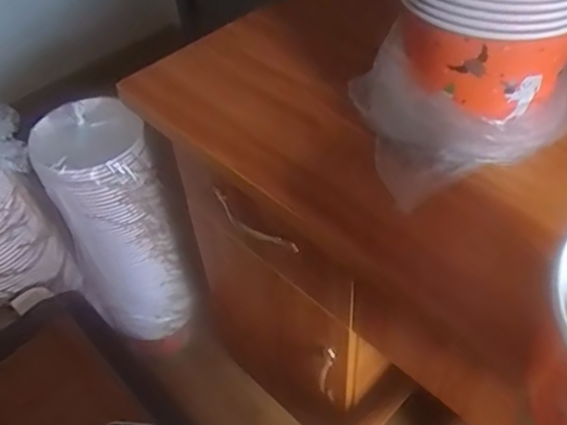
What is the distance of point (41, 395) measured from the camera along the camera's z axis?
72.7 centimetres

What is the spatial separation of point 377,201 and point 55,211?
596 mm

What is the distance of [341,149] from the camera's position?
0.540m

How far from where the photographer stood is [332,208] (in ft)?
1.778

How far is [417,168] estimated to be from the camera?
1.709 feet

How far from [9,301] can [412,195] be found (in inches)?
27.08

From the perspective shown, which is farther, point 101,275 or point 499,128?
point 101,275

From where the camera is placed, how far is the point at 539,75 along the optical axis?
46.2cm

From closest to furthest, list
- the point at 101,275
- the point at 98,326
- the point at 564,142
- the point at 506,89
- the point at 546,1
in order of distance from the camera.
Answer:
the point at 546,1 < the point at 506,89 < the point at 564,142 < the point at 98,326 < the point at 101,275

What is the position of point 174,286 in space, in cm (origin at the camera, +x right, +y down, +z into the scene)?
(-20.3, 13.9, 107.7)

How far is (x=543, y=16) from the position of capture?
428mm

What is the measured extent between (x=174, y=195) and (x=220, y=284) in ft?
0.569

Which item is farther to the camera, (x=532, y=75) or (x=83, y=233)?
(x=83, y=233)

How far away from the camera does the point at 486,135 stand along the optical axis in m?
0.452

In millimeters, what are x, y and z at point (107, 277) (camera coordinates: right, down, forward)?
(-310, 114, 1021)

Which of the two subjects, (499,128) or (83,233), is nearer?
(499,128)

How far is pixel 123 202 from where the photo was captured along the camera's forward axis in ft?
2.832

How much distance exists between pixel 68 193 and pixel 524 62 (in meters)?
0.647

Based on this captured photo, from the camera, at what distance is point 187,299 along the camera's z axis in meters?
1.122

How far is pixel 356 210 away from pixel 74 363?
17.61 inches

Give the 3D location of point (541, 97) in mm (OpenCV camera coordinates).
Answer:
(226, -101, 493)

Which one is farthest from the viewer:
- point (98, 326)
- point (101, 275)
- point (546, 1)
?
point (101, 275)

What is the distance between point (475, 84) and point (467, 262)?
0.156m
